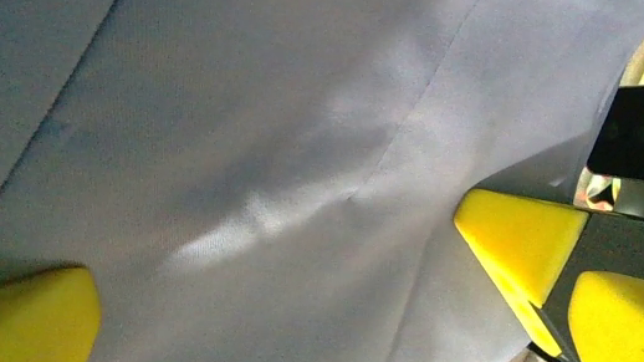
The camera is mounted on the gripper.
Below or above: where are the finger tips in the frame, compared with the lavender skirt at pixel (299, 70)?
Below.
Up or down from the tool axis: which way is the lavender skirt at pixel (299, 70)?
Up.
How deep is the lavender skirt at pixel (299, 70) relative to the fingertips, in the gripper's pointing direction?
3.5 centimetres forward.
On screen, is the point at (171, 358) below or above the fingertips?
Below.
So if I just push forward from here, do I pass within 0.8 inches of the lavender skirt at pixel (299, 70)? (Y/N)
N
